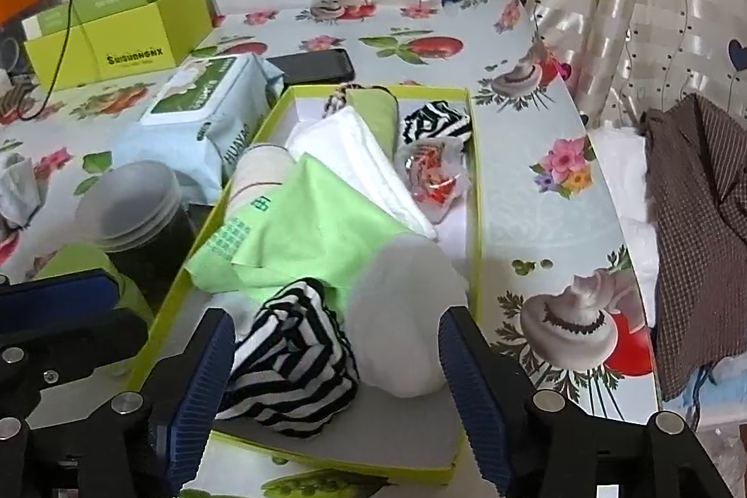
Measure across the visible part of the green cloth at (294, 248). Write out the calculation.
Actual size ≈ 8.1 cm
Edge pixels: (254, 299), (346, 184)
Size in the image = √((346 − 254)² + (299 − 184)²) = 147 px
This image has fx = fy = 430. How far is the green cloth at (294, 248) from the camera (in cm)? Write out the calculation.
Distance from the camera = focal length × actual size ÷ size in the image = 430 × 8.1 ÷ 147 = 23.7 cm
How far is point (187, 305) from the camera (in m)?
0.22
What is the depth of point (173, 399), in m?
0.08
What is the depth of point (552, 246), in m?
0.24
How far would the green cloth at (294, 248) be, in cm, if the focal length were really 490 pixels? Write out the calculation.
Distance from the camera = focal length × actual size ÷ size in the image = 490 × 8.1 ÷ 147 = 27.0 cm
